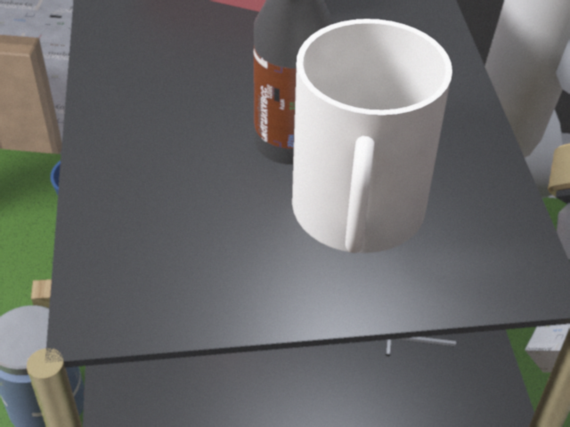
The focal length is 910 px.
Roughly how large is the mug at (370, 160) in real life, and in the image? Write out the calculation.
Real size ≈ 14.0 cm
Endpoints: (368, 251), (375, 20)
Size in pixels = √((375 − 368)² + (251 − 20)²) = 231 px
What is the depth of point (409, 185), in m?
0.531
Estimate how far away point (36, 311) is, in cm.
88.7
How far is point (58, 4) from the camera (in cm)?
302.9
